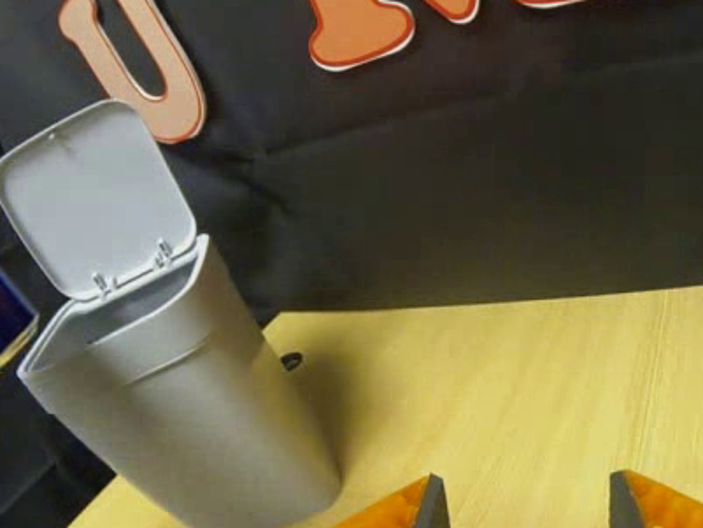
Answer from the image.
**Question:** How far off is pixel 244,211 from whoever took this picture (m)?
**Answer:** 0.765 m

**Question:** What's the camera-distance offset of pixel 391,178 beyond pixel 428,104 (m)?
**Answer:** 0.088 m

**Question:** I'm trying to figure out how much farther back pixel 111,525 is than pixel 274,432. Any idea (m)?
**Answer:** 0.201 m

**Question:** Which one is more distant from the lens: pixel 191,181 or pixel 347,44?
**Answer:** Pixel 191,181

